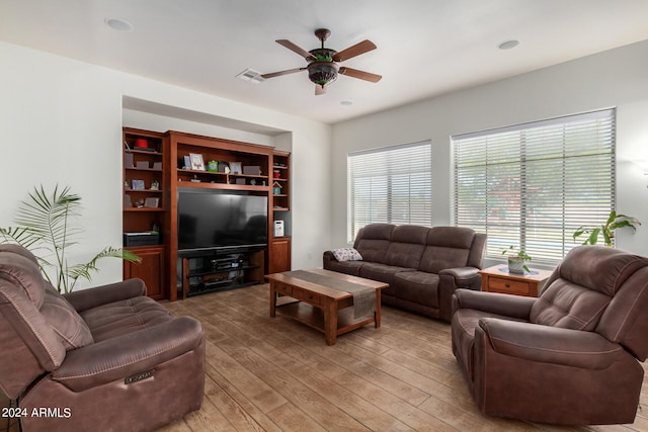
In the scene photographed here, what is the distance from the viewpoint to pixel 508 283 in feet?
10.6

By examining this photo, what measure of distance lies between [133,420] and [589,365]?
2.42 m

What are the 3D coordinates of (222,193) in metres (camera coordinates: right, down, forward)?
(-1.60, -0.35, 4.96)

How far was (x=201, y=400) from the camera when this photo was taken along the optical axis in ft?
6.29

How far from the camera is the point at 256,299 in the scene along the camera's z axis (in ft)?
14.5

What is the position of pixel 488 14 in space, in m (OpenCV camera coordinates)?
(1.40, -1.71, 2.69)

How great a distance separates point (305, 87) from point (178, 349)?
143 inches

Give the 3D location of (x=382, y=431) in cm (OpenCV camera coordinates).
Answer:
(33, 123, 180)

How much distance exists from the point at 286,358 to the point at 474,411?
1444 mm

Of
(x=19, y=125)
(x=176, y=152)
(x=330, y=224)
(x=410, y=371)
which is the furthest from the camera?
(x=330, y=224)

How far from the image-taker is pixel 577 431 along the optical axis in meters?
1.79

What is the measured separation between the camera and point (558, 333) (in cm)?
176

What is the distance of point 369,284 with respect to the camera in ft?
11.0

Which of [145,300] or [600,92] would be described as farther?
[600,92]

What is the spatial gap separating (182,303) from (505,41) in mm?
4850

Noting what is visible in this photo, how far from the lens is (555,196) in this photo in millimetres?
3754

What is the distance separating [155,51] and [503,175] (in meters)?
4.42

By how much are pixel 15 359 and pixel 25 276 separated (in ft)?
1.23

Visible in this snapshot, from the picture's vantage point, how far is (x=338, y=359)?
2.67 m

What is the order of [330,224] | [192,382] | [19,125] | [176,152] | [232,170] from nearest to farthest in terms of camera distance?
[192,382], [19,125], [176,152], [232,170], [330,224]

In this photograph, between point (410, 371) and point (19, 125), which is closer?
point (410, 371)

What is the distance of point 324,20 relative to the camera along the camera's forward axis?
110 inches

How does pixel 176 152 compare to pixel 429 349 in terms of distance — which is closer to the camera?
pixel 429 349
